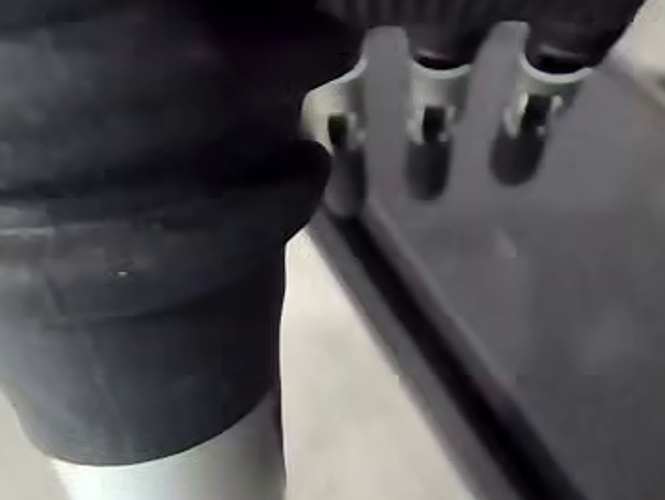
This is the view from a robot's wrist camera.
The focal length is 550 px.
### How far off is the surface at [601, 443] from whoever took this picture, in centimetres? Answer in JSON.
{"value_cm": 22.6}

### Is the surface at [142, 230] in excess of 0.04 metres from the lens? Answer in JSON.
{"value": true}

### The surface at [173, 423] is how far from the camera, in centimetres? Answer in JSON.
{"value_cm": 6.7}

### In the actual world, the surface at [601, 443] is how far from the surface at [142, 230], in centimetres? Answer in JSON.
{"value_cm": 23.1}

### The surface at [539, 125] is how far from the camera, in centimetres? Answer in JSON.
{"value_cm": 14.5}

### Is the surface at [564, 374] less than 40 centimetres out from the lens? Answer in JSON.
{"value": true}

